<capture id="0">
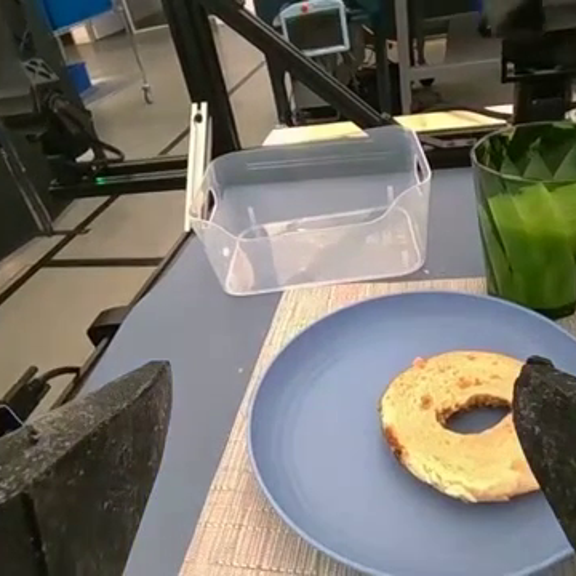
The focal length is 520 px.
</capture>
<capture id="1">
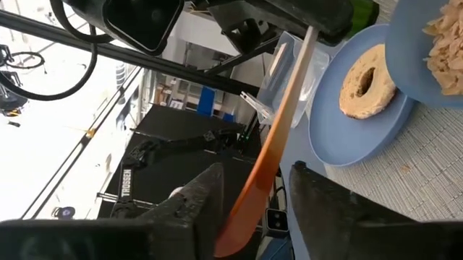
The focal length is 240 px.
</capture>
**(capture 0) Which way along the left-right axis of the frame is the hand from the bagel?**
Left

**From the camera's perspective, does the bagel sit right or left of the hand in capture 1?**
Right

